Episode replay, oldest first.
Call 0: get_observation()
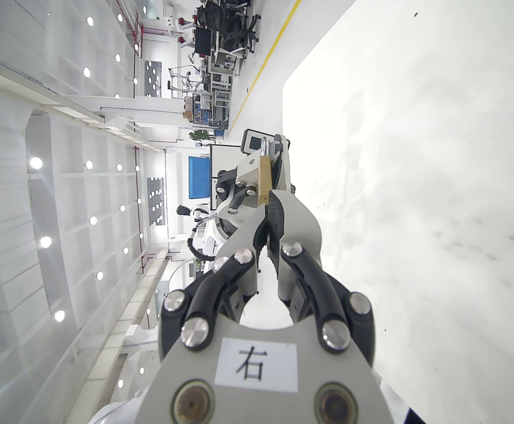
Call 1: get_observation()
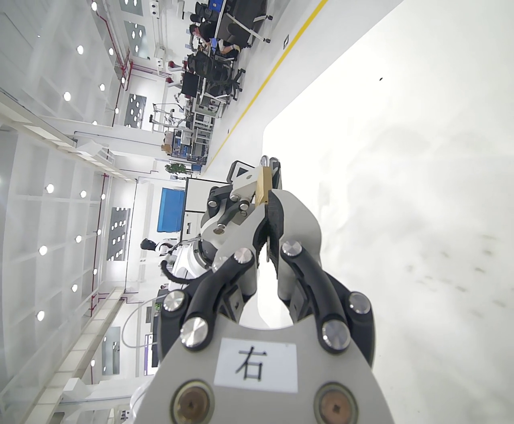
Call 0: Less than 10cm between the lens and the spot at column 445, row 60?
no
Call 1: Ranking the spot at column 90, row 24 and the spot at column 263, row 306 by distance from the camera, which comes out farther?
the spot at column 90, row 24
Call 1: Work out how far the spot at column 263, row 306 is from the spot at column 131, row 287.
687cm
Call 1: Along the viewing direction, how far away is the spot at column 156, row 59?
536cm
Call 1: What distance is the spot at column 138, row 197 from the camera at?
565cm
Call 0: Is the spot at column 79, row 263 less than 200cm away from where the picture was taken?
no
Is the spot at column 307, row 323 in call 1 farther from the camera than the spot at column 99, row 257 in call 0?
no
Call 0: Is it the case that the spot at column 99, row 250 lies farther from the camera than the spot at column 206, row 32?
yes
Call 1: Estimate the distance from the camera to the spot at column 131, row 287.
563cm
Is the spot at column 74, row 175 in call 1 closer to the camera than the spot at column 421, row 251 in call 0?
no
